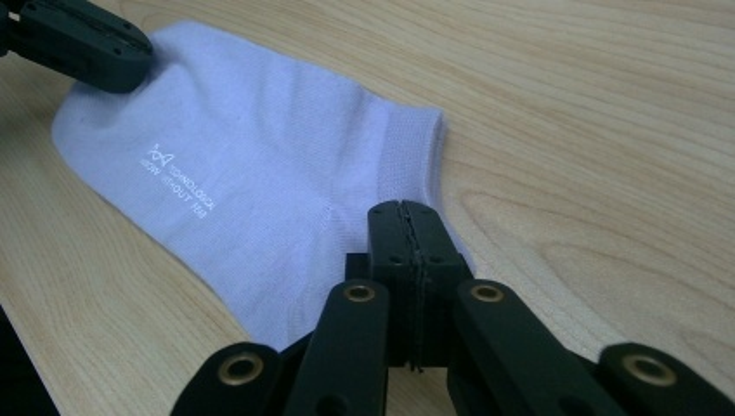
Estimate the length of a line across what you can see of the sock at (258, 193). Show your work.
Real span ~ 9.0 cm
Endpoints: (189, 267), (359, 86)
Apparent span = sqrt((359 - 189)**2 + (267 - 86)**2) = 248 px
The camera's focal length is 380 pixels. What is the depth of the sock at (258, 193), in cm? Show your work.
Depth = focal length * real span / apparent span = 380 * 9.0 / 248 = 13.8 cm
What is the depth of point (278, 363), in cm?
5.9
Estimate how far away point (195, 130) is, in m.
0.156
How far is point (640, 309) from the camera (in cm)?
9.8
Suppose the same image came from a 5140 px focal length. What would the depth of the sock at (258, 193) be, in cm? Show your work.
Depth = focal length * real span / apparent span = 5140 * 9.0 / 248 = 186.5 cm
